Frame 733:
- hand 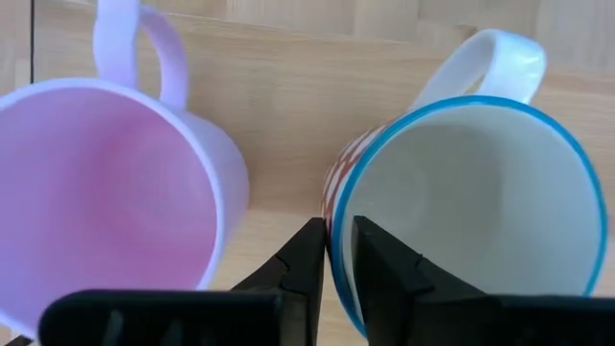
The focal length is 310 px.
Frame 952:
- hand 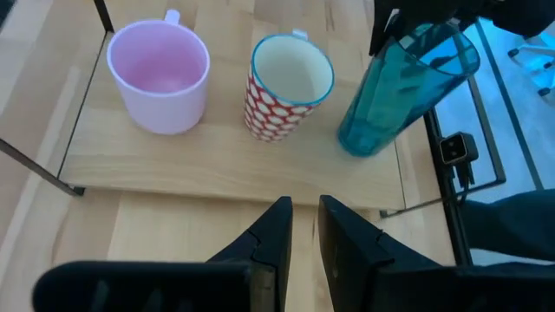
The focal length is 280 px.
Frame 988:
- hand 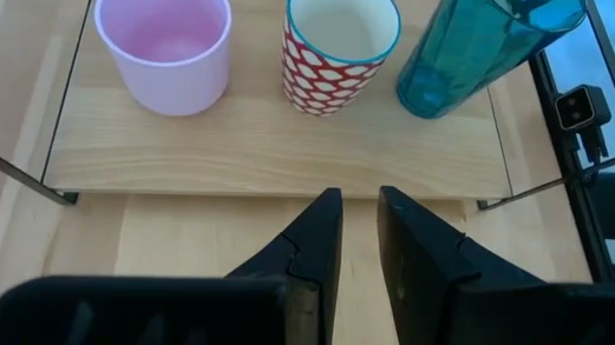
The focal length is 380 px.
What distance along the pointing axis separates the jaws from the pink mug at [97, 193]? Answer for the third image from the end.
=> 0.038 m.
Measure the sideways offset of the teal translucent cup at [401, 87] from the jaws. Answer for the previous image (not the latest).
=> 0.106 m right.
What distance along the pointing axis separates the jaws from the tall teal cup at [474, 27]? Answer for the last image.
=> 0.180 m.
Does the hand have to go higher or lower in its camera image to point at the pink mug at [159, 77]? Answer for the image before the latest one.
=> Up.
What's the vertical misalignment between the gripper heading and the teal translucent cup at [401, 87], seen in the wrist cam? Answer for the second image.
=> 0.029 m up.
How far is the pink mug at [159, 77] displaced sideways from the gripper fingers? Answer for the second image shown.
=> 0.148 m left.
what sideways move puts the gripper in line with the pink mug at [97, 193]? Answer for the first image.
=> 0.111 m left.
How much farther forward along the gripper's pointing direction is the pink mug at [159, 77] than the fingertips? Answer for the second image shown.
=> 0.235 m.
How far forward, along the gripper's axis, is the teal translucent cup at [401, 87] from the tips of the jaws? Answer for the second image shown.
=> 0.180 m.
